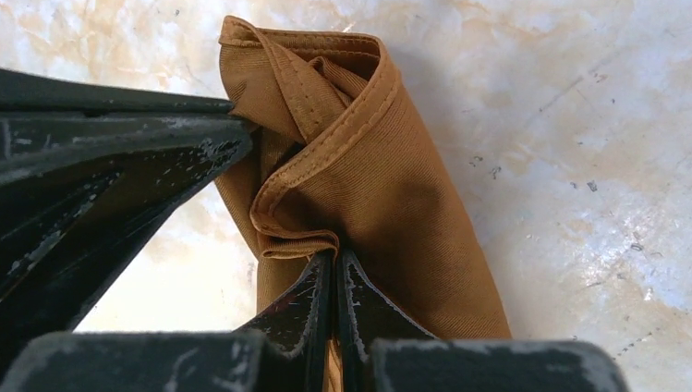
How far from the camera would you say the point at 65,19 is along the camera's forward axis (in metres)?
0.193

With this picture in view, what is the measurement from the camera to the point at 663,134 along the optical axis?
112 mm

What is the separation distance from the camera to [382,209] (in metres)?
0.122

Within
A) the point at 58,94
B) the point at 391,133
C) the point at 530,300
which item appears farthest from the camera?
the point at 530,300

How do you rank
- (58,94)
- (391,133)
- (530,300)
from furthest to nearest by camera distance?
(530,300)
(391,133)
(58,94)

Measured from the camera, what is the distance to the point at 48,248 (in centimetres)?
7.8

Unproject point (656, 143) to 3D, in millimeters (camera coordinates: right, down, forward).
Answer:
(88, -15, 113)

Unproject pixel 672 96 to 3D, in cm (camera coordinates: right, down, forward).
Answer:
(9.0, -2.7, 10.9)

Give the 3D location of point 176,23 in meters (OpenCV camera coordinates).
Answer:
(-0.072, -0.073, 0.168)

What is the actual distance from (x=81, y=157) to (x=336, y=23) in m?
0.100

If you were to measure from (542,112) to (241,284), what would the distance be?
13.9 centimetres

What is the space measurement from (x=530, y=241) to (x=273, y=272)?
0.090m

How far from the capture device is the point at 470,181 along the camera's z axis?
0.134 m

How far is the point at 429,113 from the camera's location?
135 mm

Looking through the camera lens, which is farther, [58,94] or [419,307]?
[419,307]

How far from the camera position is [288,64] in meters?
0.110

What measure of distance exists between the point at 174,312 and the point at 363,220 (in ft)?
0.426

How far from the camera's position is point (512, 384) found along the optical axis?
30 mm

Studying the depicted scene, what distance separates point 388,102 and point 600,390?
8.9 centimetres

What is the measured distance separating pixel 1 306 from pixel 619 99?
0.163 m

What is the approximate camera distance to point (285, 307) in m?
0.090

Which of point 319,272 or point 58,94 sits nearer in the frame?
point 58,94

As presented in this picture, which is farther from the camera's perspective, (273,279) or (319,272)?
(273,279)
